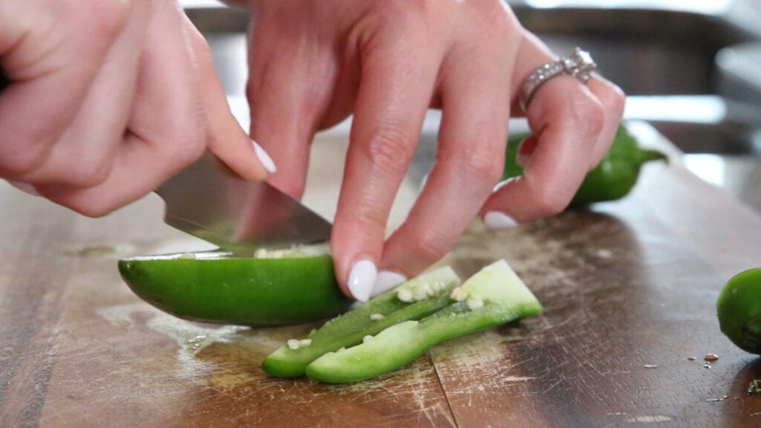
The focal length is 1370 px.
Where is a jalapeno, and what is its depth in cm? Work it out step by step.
Location: (432, 329)
Edges: (311, 377), (525, 285)
Span in pixels = sqrt((525 - 311)**2 + (377 - 285)**2) = 233 px
Actual span ~ 6.6 cm
Depth = focal length * actual span / span in pixels = 1370 * 6.6 / 233 = 38.8 cm
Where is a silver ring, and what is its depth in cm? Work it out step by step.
Location: (555, 69)
Edges: (520, 91), (591, 56)
Span in pixels = sqrt((591 - 520)**2 + (91 - 56)**2) = 79 px
Actual span ~ 2.5 cm
Depth = focal length * actual span / span in pixels = 1370 * 2.5 / 79 = 43.4 cm
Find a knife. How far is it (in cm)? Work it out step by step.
Location: (238, 210)
Edges: (157, 189), (328, 236)
Span in pixels = sqrt((328 - 157)**2 + (236 - 189)**2) = 177 px
Actual span ~ 5.1 cm
Depth = focal length * actual span / span in pixels = 1370 * 5.1 / 177 = 39.5 cm
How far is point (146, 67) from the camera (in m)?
0.32
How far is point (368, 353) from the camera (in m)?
0.37
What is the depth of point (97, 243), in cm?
48.0
